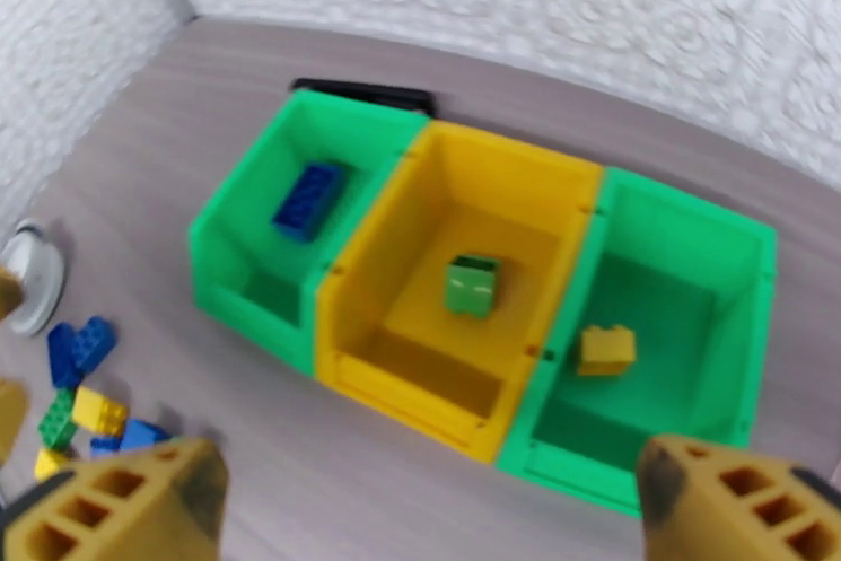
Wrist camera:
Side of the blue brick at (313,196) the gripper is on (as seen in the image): right
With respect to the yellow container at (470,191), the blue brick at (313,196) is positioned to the left in the frame.
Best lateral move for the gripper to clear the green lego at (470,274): left.
